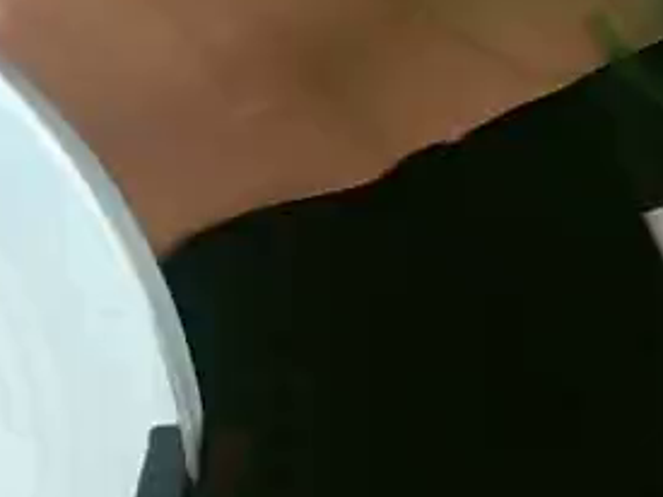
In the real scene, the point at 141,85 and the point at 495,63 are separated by 25cm, point to point.
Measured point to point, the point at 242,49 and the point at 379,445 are 29cm apart.
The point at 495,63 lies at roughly 66cm from the camera.
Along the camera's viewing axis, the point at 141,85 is 60cm out.
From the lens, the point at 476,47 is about 64cm away.
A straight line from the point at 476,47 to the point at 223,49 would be 18cm long.
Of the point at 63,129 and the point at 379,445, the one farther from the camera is the point at 379,445.
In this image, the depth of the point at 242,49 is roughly 59cm.
